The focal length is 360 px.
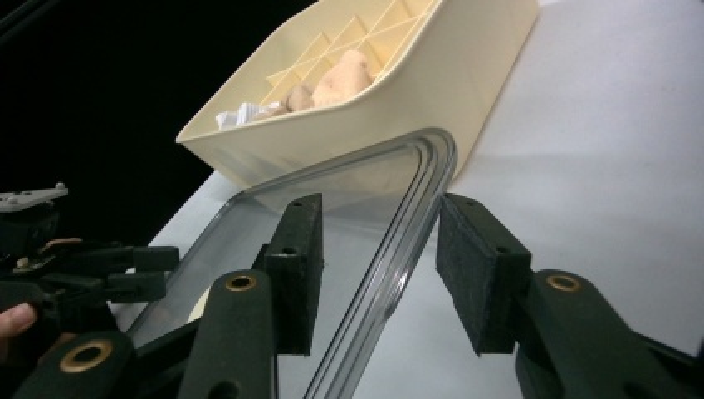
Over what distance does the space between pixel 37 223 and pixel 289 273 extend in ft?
1.067

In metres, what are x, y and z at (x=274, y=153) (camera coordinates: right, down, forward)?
(-0.052, -0.031, 0.245)

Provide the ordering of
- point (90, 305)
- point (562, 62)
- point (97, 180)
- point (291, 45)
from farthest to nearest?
point (97, 180) > point (291, 45) > point (90, 305) > point (562, 62)

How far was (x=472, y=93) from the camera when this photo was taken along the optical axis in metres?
0.194

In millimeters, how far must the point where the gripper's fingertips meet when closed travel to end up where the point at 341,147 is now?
85

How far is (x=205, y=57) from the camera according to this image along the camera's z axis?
1.050 m

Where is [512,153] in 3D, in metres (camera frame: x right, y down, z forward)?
(0.083, -0.023, 0.184)

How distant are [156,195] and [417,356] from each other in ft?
3.210

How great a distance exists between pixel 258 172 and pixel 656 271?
0.843ft

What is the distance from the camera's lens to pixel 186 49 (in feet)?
3.326

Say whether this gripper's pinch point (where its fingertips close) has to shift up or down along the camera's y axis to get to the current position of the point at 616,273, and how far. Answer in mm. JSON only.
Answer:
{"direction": "down", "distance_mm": 19}

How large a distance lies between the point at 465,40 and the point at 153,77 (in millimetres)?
995

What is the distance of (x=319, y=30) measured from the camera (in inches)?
15.74

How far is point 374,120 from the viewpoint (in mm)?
160

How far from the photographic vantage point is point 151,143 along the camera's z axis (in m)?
0.950

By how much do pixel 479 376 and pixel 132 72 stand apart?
3.510 feet

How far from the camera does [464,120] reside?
0.191 meters

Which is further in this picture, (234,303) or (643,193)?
(643,193)

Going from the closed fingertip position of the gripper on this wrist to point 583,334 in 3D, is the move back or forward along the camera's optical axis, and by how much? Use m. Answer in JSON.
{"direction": "back", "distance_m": 0.058}

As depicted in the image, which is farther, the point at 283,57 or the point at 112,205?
the point at 112,205

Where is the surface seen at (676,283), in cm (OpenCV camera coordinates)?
(10.1, 2.6, 11.1)

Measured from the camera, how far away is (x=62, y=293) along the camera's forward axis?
0.835 feet

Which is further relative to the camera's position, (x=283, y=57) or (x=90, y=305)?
(x=283, y=57)

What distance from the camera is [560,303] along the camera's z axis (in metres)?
0.062

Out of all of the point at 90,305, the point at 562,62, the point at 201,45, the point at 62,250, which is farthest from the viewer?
the point at 201,45

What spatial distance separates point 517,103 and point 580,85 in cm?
3.1

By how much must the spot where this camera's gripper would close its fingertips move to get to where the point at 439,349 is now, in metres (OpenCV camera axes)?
(0.026, 0.053, 0.029)
